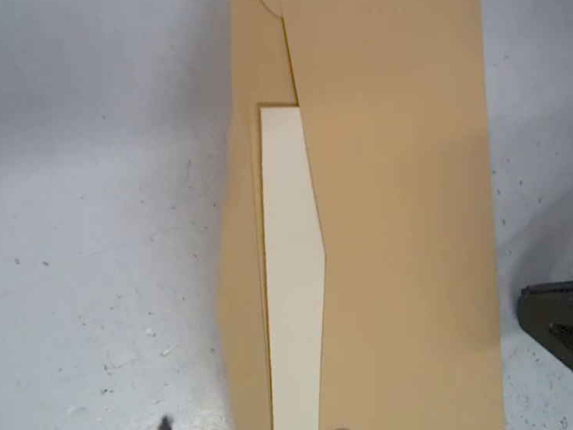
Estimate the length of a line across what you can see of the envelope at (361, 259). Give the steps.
Physical span ≈ 12.2 cm
Edge pixels: (220, 267), (494, 252)
Span in pixels = √((494 - 220)² + (267 - 252)²) = 274 px
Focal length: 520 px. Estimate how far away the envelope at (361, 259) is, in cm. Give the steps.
Distance from the camera = focal length · physical span / span in pixels = 520 · 12.2 / 274 = 23.2 cm
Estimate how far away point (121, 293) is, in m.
0.202
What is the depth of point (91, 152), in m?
0.198
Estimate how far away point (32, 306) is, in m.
0.197
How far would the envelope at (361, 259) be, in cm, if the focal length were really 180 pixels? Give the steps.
Distance from the camera = focal length · physical span / span in pixels = 180 · 12.2 / 274 = 8.0 cm
